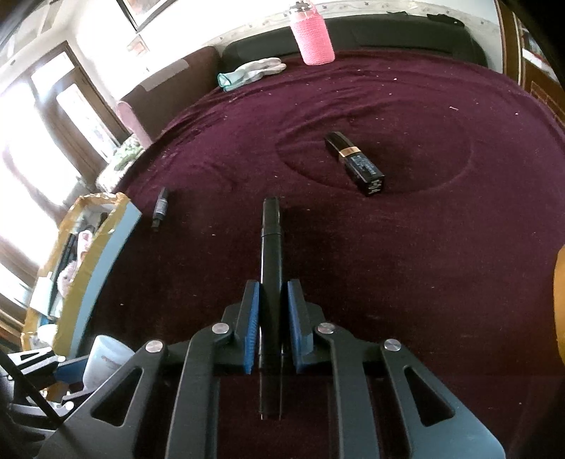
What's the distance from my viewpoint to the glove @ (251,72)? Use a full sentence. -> The range from the camera to the glove @ (251,72) is 423mm.
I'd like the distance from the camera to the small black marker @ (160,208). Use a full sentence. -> The z-distance from the camera to the small black marker @ (160,208) is 217mm.
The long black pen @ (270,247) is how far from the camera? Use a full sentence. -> In this image, the depth of the long black pen @ (270,247) is roughly 134mm.
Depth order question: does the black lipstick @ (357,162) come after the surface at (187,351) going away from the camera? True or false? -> True
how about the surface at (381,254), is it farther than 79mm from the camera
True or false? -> True
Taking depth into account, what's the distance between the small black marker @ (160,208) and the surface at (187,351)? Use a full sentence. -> The 3D distance between the small black marker @ (160,208) and the surface at (187,351) comes to 192mm.
